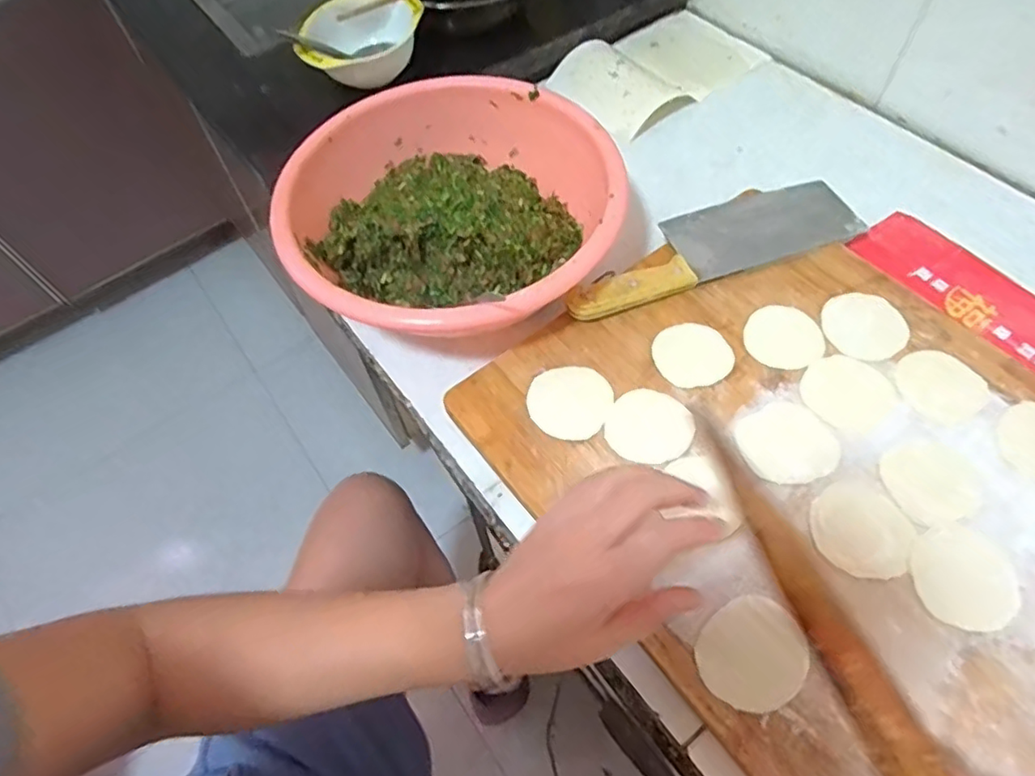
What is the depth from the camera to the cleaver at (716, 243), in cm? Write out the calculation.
Edges: (566, 303), (853, 210)
Actual size across the view ~ 26.8 cm
Size in the image = sqrt((853 - 566)**2 + (303 - 210)**2) = 302 px
Focal length ~ 620 px
Depth = focal length * actual size / size in the image = 620 * 26.8 / 302 = 55.0 cm
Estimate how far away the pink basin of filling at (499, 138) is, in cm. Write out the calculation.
Edges: (270, 206), (629, 206)
Actual size across the view ~ 32.5 cm
Size in the image = 629 - 270 = 359 px
Depth = focal length * actual size / size in the image = 620 * 32.5 / 359 = 56.1 cm
